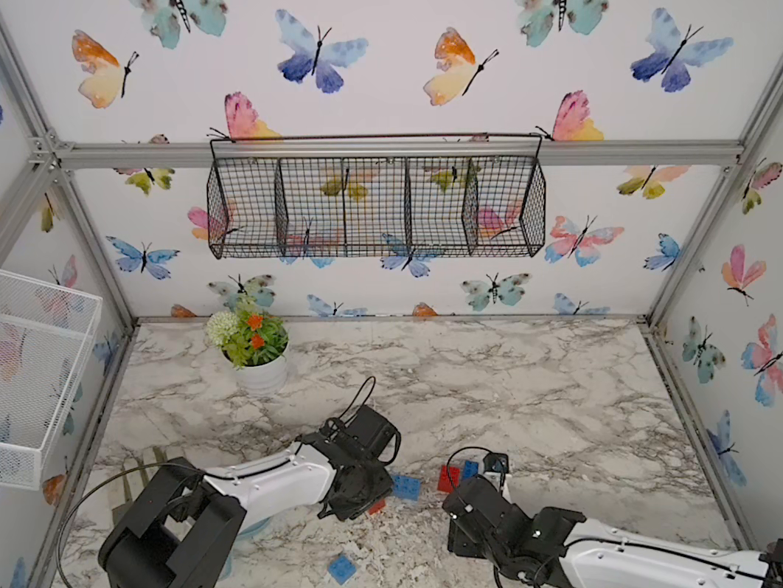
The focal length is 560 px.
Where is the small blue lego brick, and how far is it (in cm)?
(342, 569), 87.2 cm
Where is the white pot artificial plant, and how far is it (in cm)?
(257, 345), 99.2 cm
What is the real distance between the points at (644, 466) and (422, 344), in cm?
48.6
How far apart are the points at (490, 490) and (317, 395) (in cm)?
51.1
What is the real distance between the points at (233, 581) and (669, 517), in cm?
73.2
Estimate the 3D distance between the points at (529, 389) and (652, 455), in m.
0.248
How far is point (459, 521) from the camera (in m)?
0.677
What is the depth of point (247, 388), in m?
1.089
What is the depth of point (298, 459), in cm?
63.3
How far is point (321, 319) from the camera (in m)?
1.259
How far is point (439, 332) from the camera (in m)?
1.212
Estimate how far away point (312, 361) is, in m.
1.163
